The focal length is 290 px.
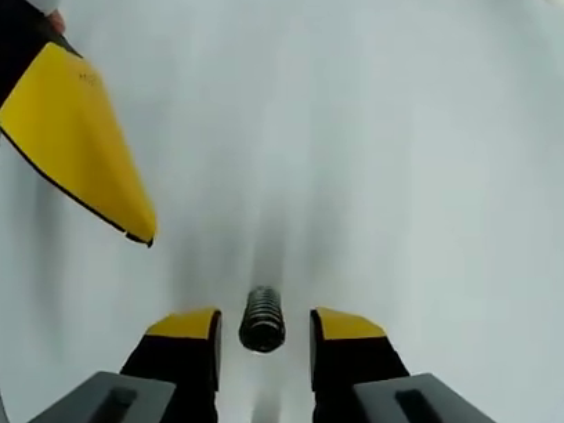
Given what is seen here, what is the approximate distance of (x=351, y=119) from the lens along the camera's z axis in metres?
0.159

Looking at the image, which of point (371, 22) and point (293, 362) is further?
point (371, 22)

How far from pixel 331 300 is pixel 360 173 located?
7.0 centimetres

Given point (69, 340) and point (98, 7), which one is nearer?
point (69, 340)

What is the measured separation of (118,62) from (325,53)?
0.137 m

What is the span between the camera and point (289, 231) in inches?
5.95

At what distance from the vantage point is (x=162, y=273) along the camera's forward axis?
14.5cm

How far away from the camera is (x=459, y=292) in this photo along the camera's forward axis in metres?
0.154

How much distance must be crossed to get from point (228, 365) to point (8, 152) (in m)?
0.213

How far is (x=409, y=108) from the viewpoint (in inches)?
6.40

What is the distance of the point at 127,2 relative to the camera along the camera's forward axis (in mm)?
160

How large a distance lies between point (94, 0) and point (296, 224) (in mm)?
242

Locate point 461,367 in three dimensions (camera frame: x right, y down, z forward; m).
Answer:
(0.121, 0.106, 0.149)

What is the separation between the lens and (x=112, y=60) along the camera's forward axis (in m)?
0.155

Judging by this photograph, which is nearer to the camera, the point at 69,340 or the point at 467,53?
the point at 69,340

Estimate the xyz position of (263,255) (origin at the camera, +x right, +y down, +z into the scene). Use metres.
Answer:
(-0.009, 0.022, 0.149)

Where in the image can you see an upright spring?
(260, 318)

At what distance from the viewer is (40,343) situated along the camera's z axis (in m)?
0.133
